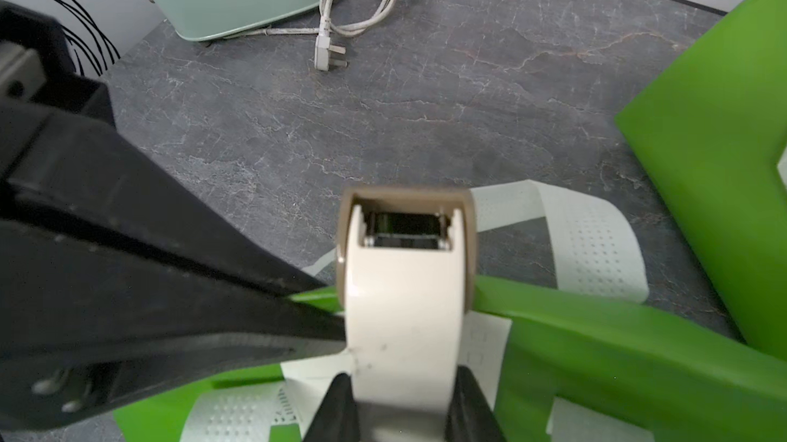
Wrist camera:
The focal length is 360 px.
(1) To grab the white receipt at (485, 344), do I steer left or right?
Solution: Right
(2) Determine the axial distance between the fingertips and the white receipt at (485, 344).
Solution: Roughly 0.6 cm
